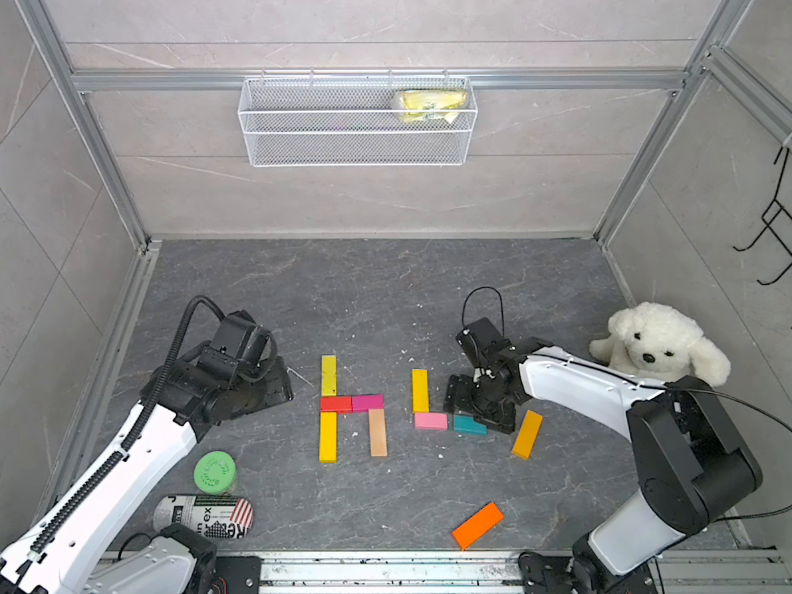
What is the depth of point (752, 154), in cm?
83.6
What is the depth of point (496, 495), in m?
0.838
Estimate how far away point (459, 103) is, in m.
0.864
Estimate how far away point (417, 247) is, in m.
1.216
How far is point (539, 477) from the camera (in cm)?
86.1
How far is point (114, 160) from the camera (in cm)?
108.8
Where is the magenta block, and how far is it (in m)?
(360, 404), 0.946 m
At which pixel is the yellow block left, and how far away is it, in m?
(328, 363), 0.993 m
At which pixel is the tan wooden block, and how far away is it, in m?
(377, 436), 0.888 m
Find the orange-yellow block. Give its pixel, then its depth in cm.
(527, 441), 89.1 cm
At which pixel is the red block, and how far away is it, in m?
(328, 404), 0.953 m
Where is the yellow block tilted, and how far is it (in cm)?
(419, 376), 97.4 cm
